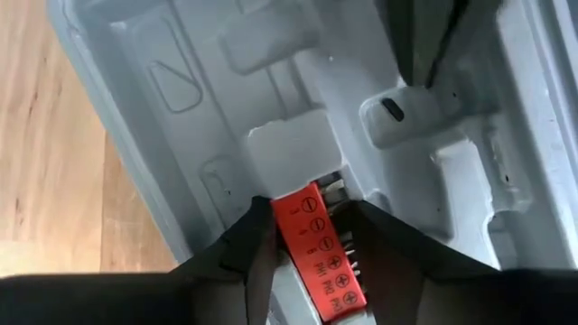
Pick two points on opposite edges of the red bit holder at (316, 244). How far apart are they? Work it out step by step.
Actual span ~ 1.8 cm
Edge pixels: (294, 263), (340, 244)
Span in the image = sqrt((340 - 294)**2 + (263 - 244)**2) = 50 px
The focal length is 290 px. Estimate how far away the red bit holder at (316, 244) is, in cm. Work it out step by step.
Distance from the camera = focal length * actual span / span in the image = 290 * 1.8 / 50 = 10.4 cm
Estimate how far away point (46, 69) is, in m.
0.092
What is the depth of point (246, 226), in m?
0.079
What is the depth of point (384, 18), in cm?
9.4
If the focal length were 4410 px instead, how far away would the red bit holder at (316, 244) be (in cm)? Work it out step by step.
Distance from the camera = focal length * actual span / span in the image = 4410 * 1.8 / 50 = 158.8 cm
